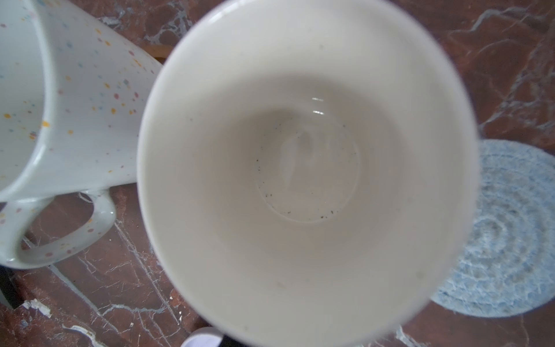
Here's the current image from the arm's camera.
[request] How much further from the camera does the surface at (83, 325) appear to be than the surface at (473, 18)?
[reply] 90 millimeters
[request] How far is the surface at (496, 65) from where the picture was taken?
[reply] 124 millimeters
[request] Determine the distance from the surface at (138, 297) to the surface at (83, 325).
[reply] 87 millimeters
[request] Check whether the distance from the camera to the surface at (138, 297) is below 400 millimeters.
[reply] yes
[request] depth from camera for the surface at (92, 159)
[reply] 89 millimeters
[request] i need the depth for the surface at (91, 152)
[reply] 86 millimeters
[request] is the camera less than 60 millimeters away from the surface at (131, 128)
[reply] no
[request] The surface at (131, 128) and the surface at (496, 65): distance?
[reply] 219 millimeters
